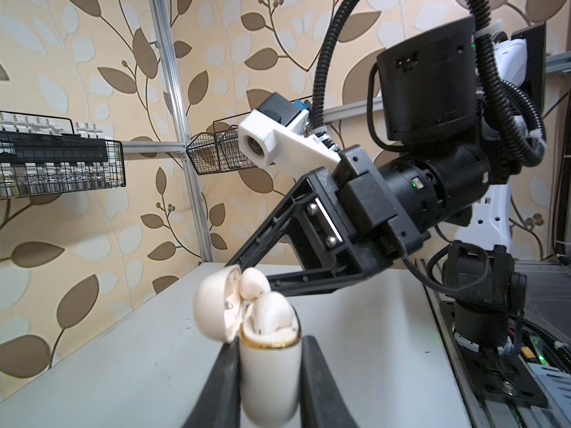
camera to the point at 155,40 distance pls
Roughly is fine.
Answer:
78cm
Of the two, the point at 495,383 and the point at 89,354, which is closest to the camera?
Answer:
The point at 495,383
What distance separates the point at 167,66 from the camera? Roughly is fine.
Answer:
81cm
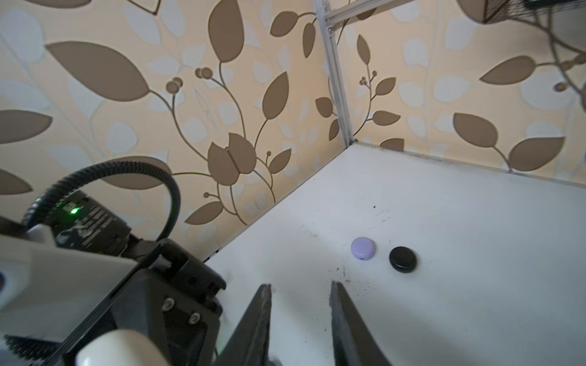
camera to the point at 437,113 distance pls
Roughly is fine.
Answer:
58cm
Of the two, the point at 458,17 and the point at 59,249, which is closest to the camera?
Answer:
The point at 59,249
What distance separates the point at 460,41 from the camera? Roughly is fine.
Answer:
46cm
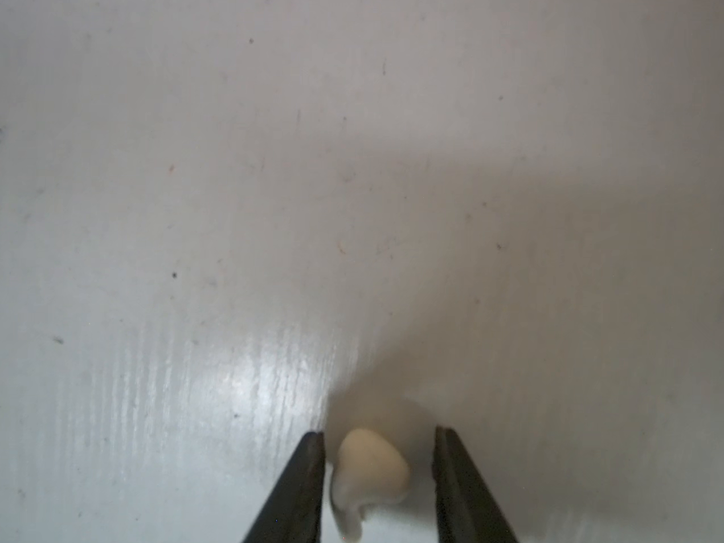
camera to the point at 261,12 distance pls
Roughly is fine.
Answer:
9cm
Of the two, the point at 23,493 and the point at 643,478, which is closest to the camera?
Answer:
The point at 643,478
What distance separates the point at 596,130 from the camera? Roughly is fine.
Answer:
8cm
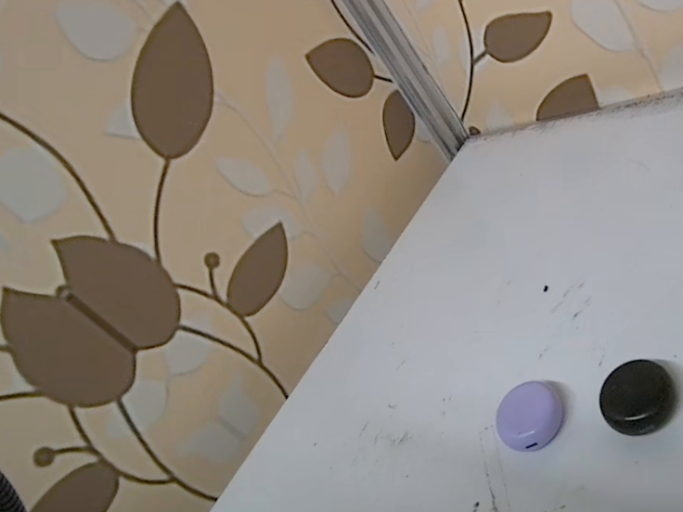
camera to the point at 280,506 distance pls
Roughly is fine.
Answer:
56cm
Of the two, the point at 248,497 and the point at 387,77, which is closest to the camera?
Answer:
The point at 248,497
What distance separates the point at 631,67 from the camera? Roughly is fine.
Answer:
64cm
